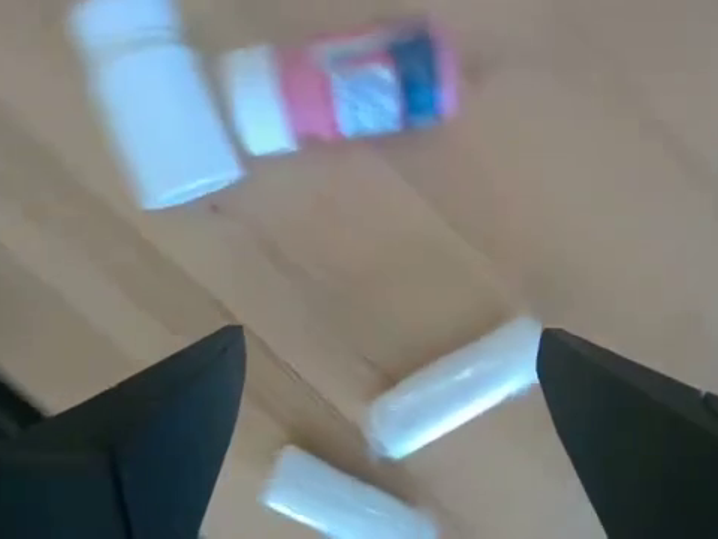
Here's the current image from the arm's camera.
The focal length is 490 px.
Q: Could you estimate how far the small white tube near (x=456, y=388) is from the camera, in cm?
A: 20.2 cm
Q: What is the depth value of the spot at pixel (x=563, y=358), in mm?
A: 95 mm
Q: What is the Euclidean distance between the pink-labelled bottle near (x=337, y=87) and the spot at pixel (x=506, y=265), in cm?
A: 10.7 cm
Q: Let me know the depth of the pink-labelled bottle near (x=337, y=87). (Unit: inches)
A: 6.3 in
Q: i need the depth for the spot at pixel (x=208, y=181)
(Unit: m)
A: 0.178 m
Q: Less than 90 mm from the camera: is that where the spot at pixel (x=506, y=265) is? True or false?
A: False
